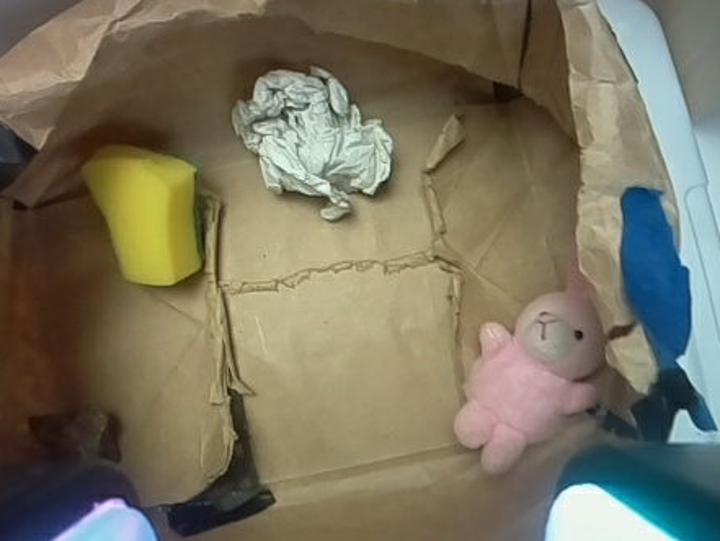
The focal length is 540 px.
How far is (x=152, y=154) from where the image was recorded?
22.8cm

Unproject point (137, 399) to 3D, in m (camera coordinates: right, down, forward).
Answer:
(-0.108, 0.062, 0.252)

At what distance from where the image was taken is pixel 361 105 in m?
0.27

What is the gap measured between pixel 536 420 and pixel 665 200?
0.10m

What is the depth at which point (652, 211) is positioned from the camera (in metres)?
0.16

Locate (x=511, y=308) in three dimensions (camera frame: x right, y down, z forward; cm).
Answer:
(7.3, 1.8, 25.9)

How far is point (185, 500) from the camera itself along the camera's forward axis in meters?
0.24

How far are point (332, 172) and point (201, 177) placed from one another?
6.9cm

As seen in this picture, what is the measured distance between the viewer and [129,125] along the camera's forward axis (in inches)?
9.63

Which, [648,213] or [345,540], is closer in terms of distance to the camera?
[648,213]

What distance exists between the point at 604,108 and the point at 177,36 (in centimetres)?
15.2

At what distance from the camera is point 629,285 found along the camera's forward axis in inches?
6.06

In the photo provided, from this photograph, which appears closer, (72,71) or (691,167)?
(72,71)

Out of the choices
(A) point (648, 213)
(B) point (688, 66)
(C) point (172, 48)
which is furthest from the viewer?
(B) point (688, 66)

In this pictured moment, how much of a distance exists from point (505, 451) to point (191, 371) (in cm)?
14.7

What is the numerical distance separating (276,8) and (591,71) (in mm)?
115

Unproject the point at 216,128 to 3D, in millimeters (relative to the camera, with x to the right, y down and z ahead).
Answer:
(-69, -69, 262)

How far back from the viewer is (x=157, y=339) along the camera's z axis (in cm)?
25.5

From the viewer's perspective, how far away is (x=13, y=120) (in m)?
0.17

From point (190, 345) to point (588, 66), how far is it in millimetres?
200

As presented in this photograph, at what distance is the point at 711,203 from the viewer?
275mm

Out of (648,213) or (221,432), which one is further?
(221,432)

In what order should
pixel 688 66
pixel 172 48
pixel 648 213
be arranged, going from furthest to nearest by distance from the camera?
pixel 688 66 > pixel 172 48 > pixel 648 213
